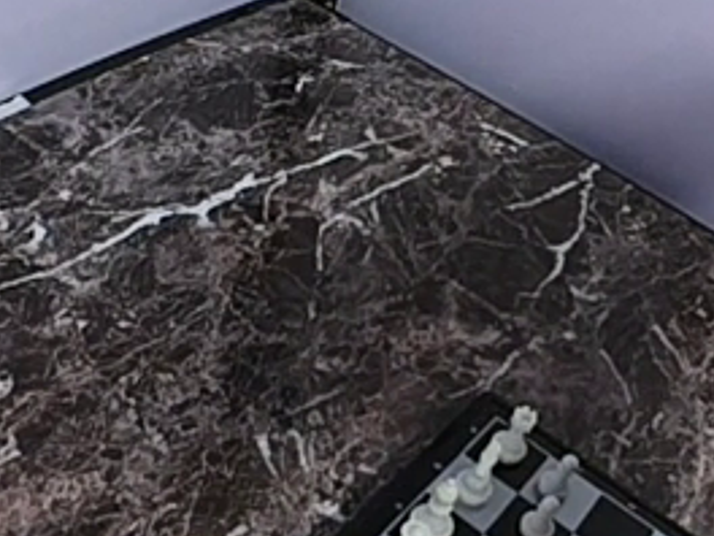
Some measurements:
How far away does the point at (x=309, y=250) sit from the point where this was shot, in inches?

Its depth is about 21.1 in.

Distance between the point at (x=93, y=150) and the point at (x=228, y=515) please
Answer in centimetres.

It comes to 26.5 cm.

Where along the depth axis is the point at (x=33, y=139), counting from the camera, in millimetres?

About 551 mm from the camera.

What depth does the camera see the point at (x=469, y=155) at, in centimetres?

Around 65.3 cm.

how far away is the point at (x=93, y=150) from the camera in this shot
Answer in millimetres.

That's 558 mm.

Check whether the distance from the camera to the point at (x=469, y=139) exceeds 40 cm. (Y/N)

Y

